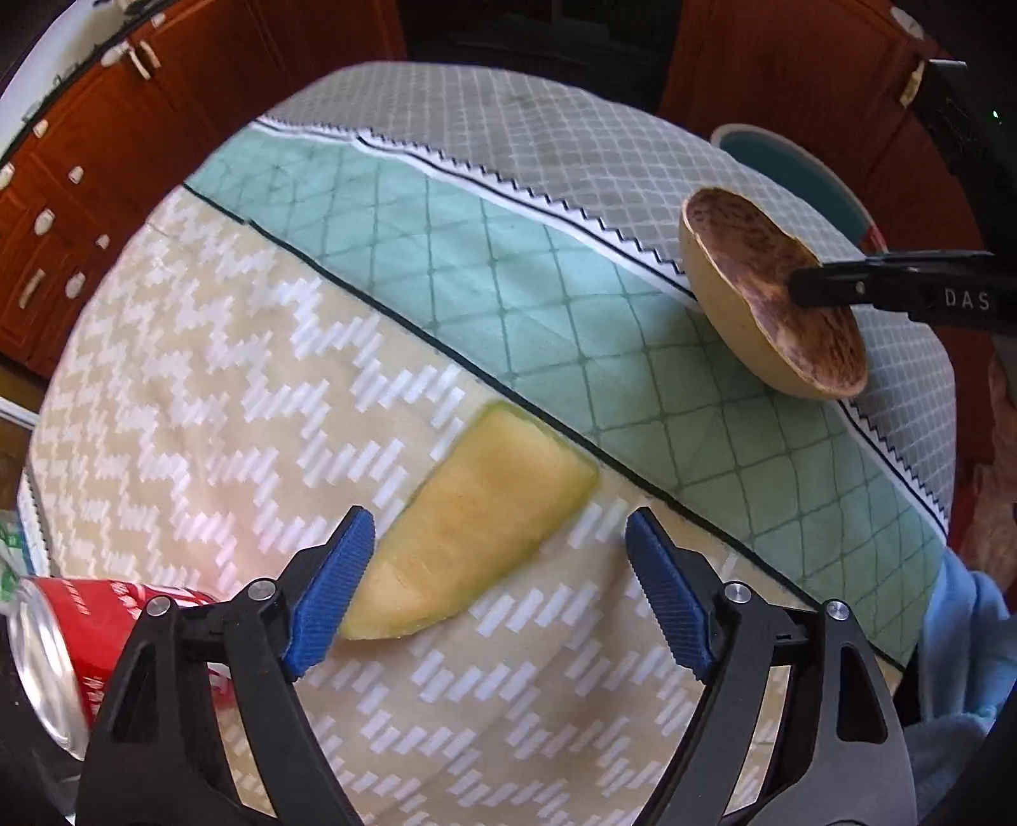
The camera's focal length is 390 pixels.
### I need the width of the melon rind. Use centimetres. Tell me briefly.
The melon rind: about 3.5 cm.

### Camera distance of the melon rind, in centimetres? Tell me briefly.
That's 10.5 cm.

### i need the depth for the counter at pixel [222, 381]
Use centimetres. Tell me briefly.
It's roughly 13.0 cm from the lens.

